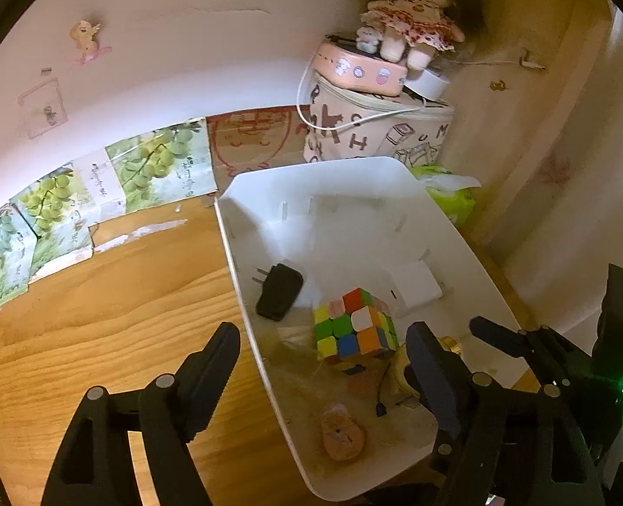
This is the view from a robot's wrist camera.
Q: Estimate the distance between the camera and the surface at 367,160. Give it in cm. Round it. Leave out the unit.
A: 33
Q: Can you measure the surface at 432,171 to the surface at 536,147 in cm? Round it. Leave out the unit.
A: 17
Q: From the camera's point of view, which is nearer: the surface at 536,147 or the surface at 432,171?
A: surface at 536,147
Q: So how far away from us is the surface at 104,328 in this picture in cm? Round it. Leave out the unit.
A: 24
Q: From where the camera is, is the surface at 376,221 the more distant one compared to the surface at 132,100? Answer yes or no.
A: yes
